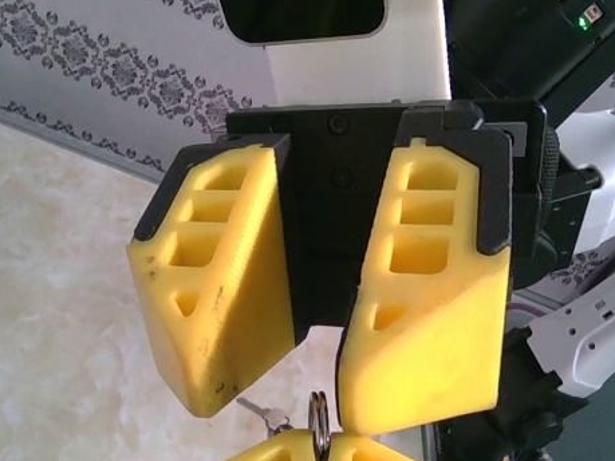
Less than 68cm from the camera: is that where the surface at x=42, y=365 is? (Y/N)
Y

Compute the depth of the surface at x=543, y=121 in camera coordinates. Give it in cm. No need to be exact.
around 14cm

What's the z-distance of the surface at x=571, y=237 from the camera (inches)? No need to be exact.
around 10in

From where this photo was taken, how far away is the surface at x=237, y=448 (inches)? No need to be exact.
around 17in

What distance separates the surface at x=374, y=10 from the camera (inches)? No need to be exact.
around 5in

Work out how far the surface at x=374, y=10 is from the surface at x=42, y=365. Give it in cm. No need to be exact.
around 40cm

